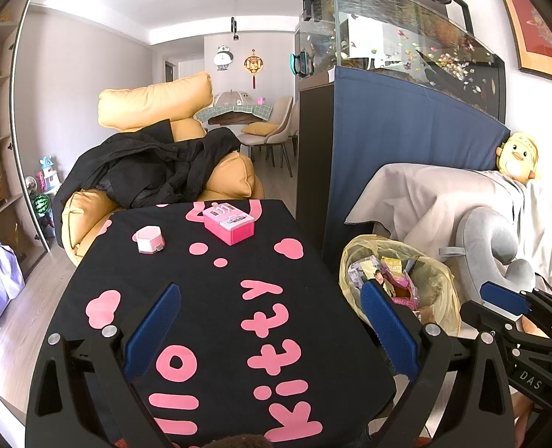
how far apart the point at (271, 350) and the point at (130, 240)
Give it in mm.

about 412 mm

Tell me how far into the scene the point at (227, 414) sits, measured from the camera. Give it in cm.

about 18.6 cm

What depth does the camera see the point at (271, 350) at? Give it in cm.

about 27.6 cm

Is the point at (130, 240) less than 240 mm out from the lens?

no

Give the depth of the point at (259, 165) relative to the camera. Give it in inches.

about 116.7 in

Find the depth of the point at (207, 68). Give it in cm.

about 348.5 cm

